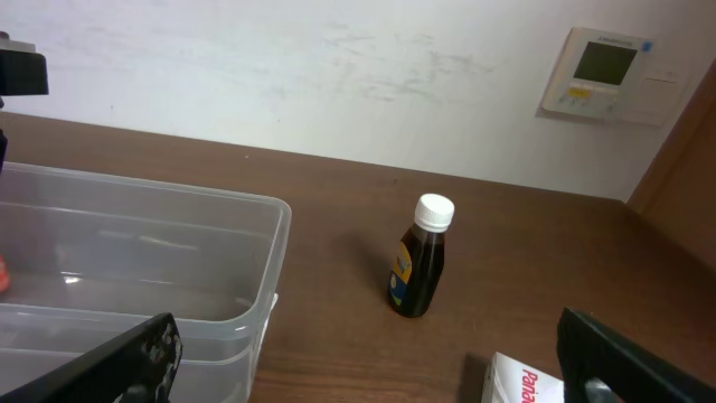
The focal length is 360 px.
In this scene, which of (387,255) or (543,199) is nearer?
(387,255)

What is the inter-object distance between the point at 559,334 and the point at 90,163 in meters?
0.579

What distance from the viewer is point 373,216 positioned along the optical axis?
0.490m

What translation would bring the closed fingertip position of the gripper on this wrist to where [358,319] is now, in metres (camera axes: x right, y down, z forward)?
(0.004, 0.071, 0.228)

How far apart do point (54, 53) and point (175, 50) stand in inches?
7.07

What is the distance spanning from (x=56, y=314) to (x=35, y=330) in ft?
0.077

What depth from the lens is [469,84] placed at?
0.589 meters

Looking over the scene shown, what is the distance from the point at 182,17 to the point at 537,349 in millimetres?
612

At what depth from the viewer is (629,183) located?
2.275 feet

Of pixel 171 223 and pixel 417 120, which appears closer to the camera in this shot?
pixel 171 223

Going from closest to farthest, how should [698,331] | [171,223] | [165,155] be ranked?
[171,223], [698,331], [165,155]

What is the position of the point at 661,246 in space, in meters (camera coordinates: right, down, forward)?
(0.486, 0.074, 0.568)

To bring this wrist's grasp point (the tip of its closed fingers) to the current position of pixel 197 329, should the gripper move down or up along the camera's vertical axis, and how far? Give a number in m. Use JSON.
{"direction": "down", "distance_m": 0.028}

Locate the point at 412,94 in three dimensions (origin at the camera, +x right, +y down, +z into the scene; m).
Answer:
(0.094, -0.172, 0.593)

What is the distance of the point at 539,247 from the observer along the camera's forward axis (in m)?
0.495

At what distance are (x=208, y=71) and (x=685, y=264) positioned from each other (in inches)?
30.49

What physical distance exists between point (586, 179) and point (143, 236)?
73.2cm

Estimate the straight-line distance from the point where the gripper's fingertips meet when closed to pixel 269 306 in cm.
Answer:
11.3

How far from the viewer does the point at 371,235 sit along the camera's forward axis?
447 millimetres

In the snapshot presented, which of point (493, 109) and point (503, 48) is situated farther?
point (493, 109)

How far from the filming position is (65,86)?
564mm

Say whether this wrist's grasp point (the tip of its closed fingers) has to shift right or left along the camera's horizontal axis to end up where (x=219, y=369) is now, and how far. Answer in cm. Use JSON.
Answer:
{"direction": "left", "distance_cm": 7.3}

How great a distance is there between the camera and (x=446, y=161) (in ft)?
2.151

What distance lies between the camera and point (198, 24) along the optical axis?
20.84 inches

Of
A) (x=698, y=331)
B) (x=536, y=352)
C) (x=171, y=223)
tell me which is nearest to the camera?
(x=171, y=223)

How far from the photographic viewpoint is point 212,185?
1.621 feet

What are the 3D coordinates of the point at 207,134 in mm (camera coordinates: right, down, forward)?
(-249, -110, 612)
